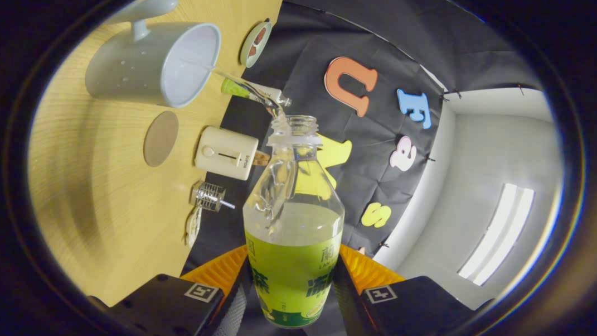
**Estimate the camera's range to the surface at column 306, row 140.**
Approximately 9.5cm.

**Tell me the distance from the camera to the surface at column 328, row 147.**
Approximately 88.5cm.

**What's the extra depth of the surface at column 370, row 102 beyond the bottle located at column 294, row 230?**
Approximately 77.6cm.

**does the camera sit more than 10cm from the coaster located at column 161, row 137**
Yes.

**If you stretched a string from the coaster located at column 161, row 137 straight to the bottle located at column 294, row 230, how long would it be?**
Approximately 33.1cm.

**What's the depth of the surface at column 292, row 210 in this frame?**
Approximately 9.0cm.

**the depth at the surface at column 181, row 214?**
Approximately 51.5cm.

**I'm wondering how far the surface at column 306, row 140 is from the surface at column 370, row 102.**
Approximately 94.6cm.

